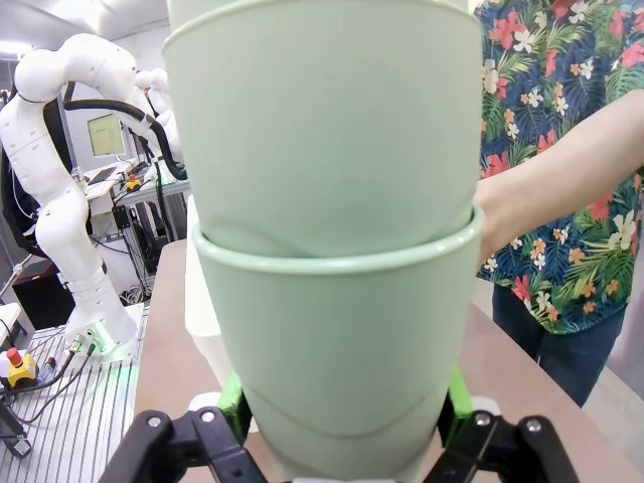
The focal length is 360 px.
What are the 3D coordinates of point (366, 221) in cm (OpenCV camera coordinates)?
(0.8, -0.5, 6.7)

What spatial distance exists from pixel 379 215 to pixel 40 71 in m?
0.807

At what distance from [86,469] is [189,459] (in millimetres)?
677

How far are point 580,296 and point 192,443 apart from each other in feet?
2.005

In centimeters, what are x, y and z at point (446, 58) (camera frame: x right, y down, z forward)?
(2.3, -3.6, 5.9)

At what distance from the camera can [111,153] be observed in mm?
2703

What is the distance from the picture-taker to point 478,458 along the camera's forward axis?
79 millimetres

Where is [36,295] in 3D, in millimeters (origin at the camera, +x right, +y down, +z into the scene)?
(-1756, 273, 1730)

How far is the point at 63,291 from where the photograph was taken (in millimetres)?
1792

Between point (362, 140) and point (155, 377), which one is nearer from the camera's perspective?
point (362, 140)

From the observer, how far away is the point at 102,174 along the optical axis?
8.112 ft

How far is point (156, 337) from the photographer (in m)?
0.628

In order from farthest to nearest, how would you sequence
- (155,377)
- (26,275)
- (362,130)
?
(26,275) > (155,377) > (362,130)

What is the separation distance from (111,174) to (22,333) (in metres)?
1.415

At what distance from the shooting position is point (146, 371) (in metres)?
0.549

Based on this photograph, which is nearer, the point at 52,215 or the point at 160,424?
the point at 160,424

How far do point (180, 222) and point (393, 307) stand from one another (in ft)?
8.811

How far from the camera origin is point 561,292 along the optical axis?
0.513 m

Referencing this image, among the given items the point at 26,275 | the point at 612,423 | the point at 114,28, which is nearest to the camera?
the point at 612,423

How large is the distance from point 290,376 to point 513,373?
0.502 m

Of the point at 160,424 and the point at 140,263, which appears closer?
the point at 160,424

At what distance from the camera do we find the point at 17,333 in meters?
2.005

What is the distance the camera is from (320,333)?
0.074m
